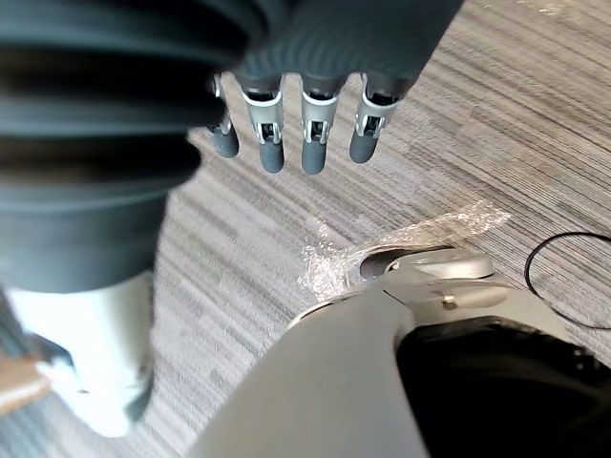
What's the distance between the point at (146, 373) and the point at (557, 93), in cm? 72.0 cm
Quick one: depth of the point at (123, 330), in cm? 10.6 cm
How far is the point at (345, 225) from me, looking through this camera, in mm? 599 mm
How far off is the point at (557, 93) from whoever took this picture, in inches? 19.7 in
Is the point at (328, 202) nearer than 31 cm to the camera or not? no
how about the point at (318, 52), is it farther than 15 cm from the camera no
